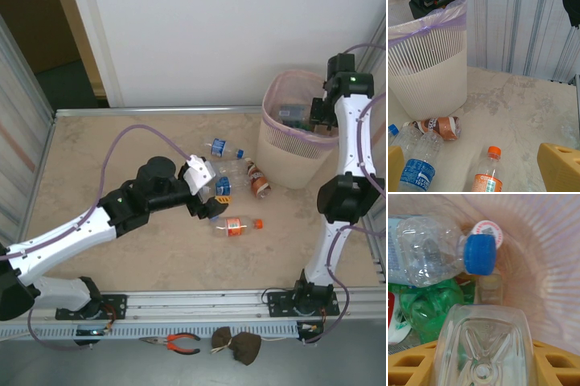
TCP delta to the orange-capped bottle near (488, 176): right 0.039 m, then down 0.209 m, then forward 0.137 m
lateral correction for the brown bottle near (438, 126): left
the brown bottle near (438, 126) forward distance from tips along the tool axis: 0.256 m
